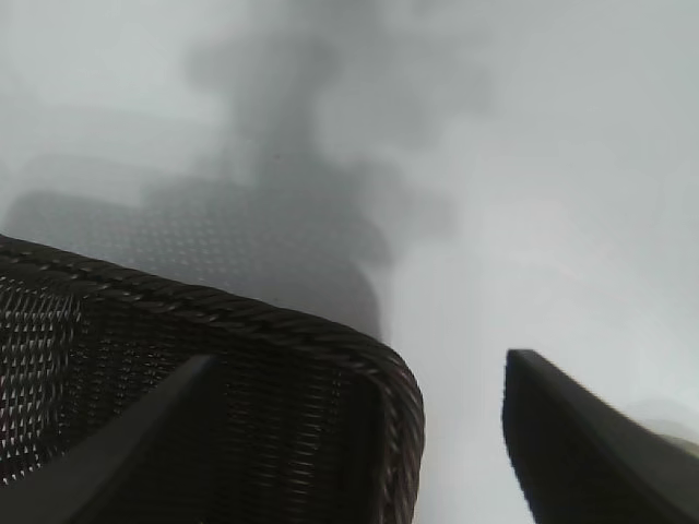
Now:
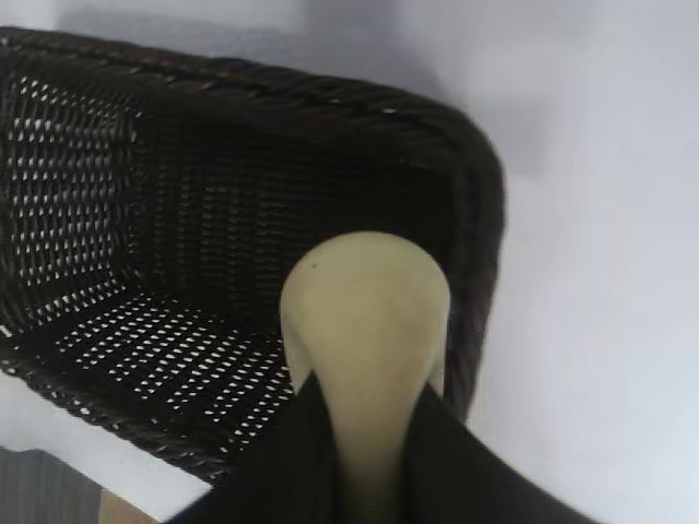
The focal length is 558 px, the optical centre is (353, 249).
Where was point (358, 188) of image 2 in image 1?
[295, 378]
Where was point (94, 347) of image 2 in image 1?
out of view
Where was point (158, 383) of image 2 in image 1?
out of view
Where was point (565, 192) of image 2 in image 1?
[474, 391]
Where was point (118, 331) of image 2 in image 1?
out of view
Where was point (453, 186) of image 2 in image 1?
[385, 409]
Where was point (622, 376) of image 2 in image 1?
out of view
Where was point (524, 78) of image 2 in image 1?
[437, 292]
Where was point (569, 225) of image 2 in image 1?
[479, 420]
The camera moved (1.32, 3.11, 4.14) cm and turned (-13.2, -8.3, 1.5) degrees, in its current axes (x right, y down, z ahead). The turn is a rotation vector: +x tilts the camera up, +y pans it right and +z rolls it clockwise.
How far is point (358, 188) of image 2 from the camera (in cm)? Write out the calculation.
Same point in image 1: (295, 378)
Lens distortion: small
Corrected for the turn = (295, 378) rotated by (13.2, 8.3, -1.5) degrees = (378, 247)
Shift in y = 247 - 188 = 59 px
Pixels from centre = 247 - 249 = -2 px
Depth = (focal length * move down - pixels from centre * move ahead) / shift = (558 * 3.11 - (-2) * 4.14) / 59 = (1735.38 - (-8.28)) / 59 = 1743.66 / 59 = 29.6 cm
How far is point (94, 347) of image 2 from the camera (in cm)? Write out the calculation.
Same point in image 1: out of view, so can't triangulate
Estimated depth: about 32.0 cm
